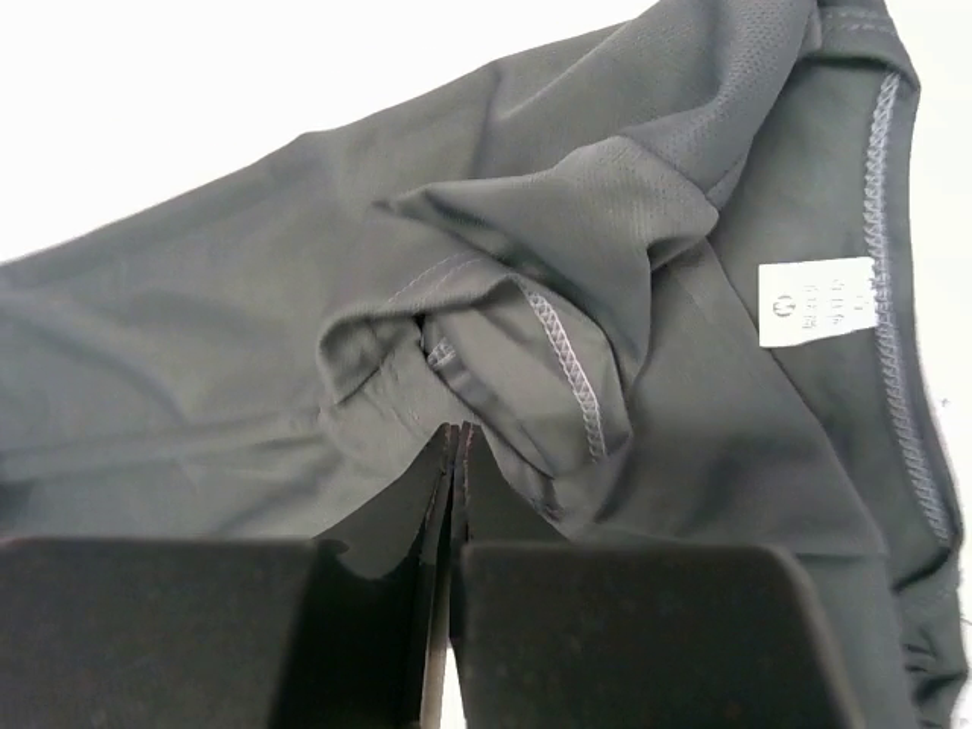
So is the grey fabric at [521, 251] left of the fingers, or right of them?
right
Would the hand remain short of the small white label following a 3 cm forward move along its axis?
yes
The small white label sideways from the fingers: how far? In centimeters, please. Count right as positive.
10.2
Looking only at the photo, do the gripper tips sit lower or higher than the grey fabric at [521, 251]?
lower
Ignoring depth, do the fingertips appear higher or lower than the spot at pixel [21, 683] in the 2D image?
higher
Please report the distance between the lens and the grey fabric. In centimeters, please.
17.5
